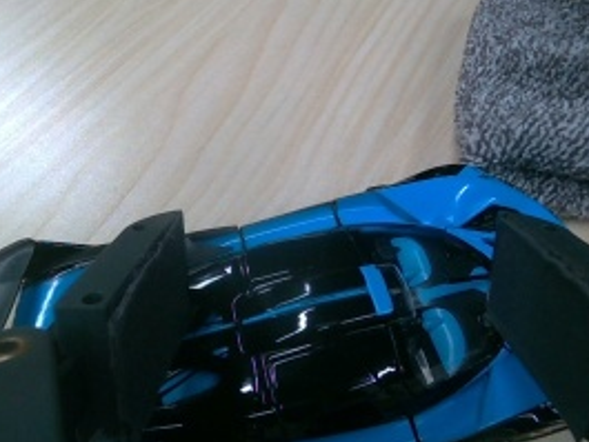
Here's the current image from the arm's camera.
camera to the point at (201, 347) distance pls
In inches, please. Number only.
3.4
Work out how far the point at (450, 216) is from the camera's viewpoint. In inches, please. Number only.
4.2
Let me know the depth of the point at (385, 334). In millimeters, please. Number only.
86
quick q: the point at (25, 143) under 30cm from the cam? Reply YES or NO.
YES
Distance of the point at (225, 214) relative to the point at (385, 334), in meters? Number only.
0.082
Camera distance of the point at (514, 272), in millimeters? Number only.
84
